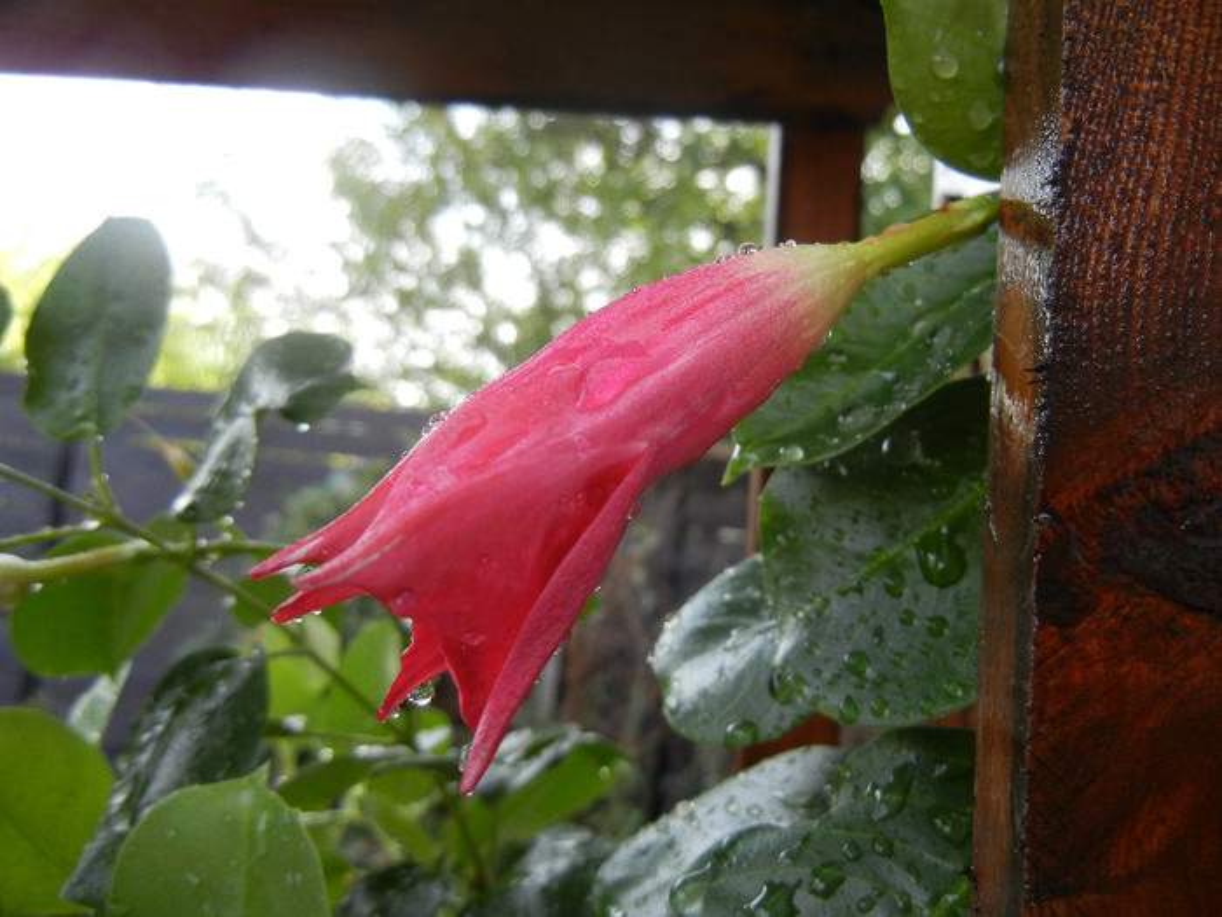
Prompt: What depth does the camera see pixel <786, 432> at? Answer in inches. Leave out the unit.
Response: 5

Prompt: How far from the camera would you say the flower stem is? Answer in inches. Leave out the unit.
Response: 5

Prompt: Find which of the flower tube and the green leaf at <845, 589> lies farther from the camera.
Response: green leaf

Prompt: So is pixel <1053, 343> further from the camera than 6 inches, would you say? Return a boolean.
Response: false

